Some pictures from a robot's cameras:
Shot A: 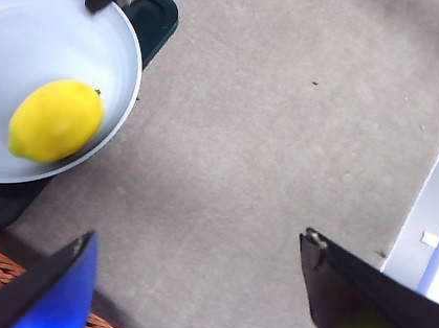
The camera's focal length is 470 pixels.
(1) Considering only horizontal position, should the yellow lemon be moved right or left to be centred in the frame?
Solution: right
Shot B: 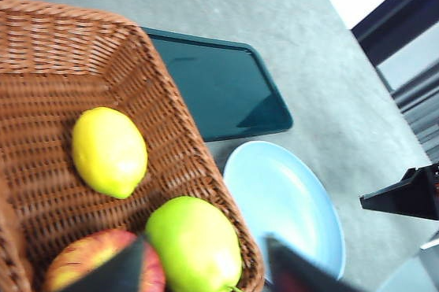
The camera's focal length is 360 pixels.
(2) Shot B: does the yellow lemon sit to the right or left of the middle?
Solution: left
